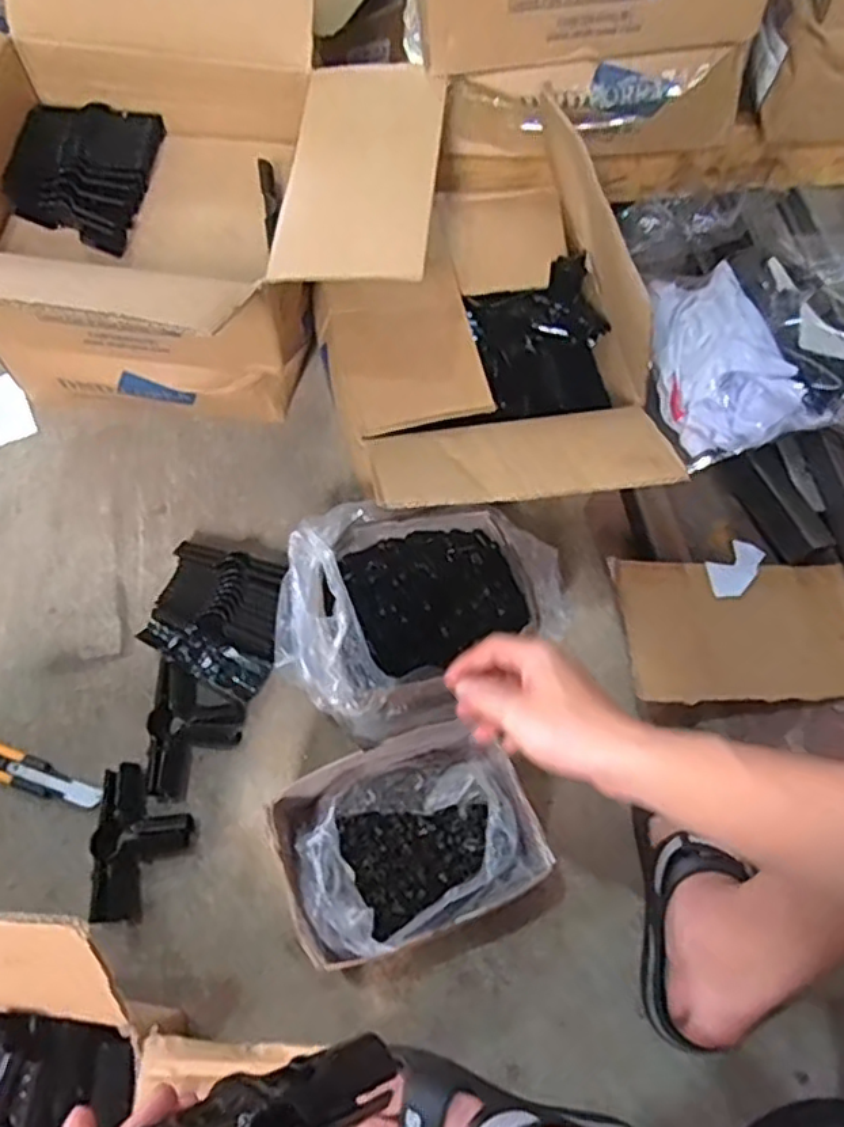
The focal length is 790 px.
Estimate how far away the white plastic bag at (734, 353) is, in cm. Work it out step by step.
Edge pixels: (718, 263), (780, 437)
Actual size: about 19.5 cm
Apparent size = sqrt((780 - 718)^2 + (437 - 263)^2) = 185 px
Depth = focal length * actual size / apparent size = 790 * 19.5 / 185 = 83.3 cm
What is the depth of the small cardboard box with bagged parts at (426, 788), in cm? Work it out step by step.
Edge pixels: (287, 892), (527, 797)
Actual size: about 22.3 cm
Apparent size = sqrt((527 - 287)^2 + (892 - 797)^2) = 258 px
Depth = focal length * actual size / apparent size = 790 * 22.3 / 258 = 68.3 cm
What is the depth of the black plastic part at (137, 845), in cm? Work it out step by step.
Edge pixels: (137, 763), (101, 924)
Actual size: about 14.9 cm
Apparent size = sqrt((137 - 101)^2 + (924 - 763)^2) = 165 px
Depth = focal length * actual size / apparent size = 790 * 14.9 / 165 = 71.3 cm
